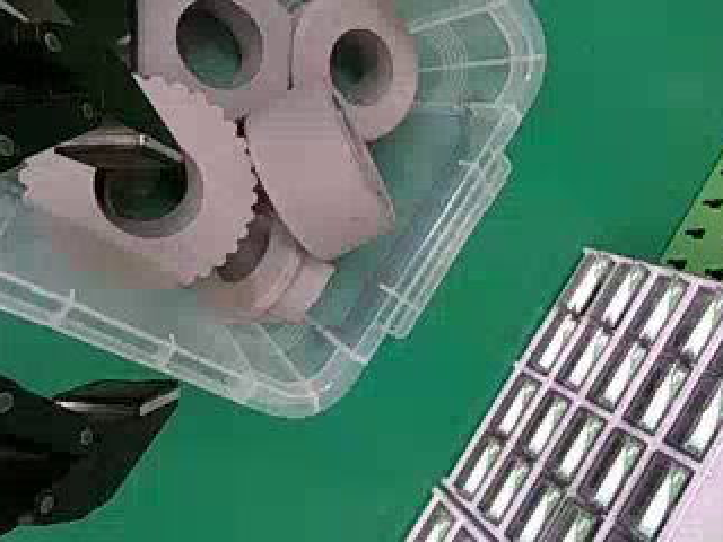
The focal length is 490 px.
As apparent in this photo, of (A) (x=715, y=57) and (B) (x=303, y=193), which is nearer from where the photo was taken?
(B) (x=303, y=193)

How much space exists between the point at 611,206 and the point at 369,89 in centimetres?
37.2

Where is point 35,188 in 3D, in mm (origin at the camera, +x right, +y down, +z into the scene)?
(-148, -38, 229)

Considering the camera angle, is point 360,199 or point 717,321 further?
point 717,321

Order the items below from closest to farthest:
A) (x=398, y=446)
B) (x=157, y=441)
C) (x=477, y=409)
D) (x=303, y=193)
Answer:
(x=303, y=193) < (x=157, y=441) < (x=398, y=446) < (x=477, y=409)

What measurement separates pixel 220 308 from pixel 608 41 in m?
0.492

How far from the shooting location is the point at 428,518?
0.547m

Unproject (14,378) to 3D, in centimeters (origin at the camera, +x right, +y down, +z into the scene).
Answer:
(-23.6, 7.3, 34.2)

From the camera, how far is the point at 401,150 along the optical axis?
36.4cm

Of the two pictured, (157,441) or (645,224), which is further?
(645,224)

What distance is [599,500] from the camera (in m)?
0.424

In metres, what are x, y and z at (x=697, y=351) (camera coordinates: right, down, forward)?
(0.308, 0.074, 0.427)

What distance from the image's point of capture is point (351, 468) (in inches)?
19.56

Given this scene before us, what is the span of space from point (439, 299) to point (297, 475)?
221 millimetres

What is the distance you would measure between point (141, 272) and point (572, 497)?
16.63 inches

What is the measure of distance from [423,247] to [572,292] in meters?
0.328

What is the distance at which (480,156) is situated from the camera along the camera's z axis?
0.295 metres

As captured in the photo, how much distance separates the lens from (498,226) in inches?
20.09

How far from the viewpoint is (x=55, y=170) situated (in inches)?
9.06

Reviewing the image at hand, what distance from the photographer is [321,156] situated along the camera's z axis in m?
0.249

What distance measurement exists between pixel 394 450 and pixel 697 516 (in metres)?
0.280

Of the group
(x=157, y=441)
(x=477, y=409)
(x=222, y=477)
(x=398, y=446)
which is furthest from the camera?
(x=477, y=409)

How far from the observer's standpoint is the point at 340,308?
1.057 ft
